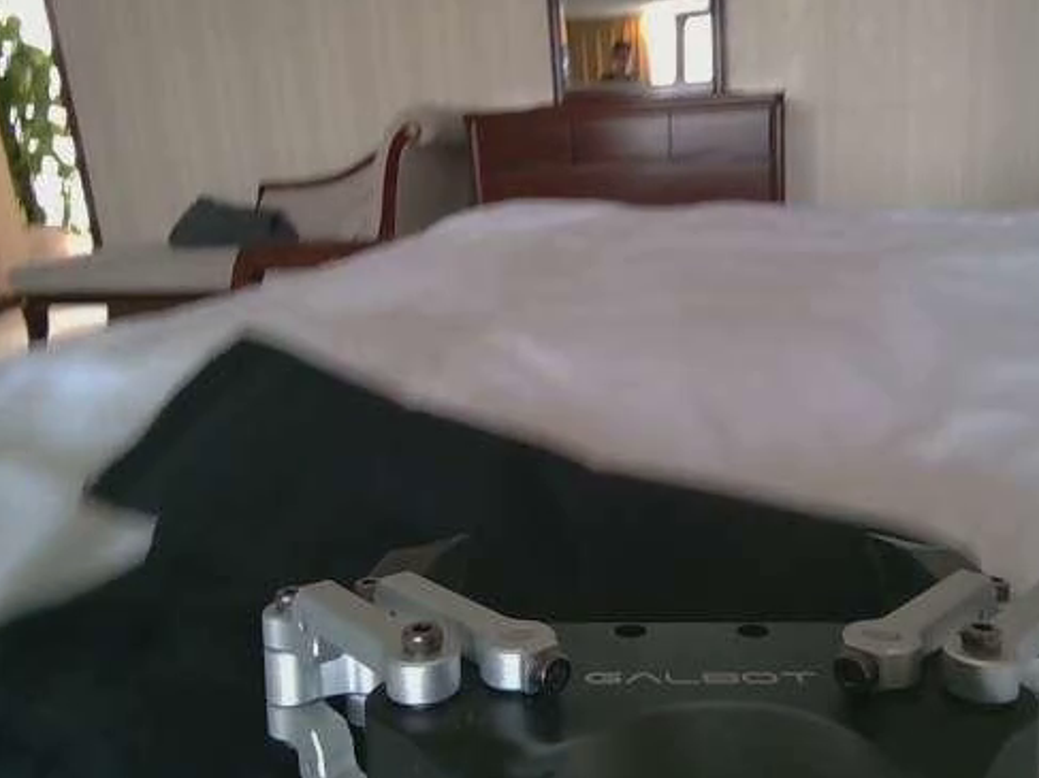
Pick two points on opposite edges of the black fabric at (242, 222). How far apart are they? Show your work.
True size ≈ 45.2 cm
Edge pixels: (178, 222), (291, 222)
Apparent size = 291 - 178 = 113 px
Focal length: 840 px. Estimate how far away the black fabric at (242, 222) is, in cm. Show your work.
Distance = focal length · true size / apparent size = 840 · 45.2 / 113 = 336.0 cm
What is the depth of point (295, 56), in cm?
358.8
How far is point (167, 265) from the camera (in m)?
3.252
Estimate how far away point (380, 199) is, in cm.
290.8
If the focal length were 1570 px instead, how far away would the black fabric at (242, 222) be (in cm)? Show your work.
Distance = focal length · true size / apparent size = 1570 · 45.2 / 113 = 628.0 cm
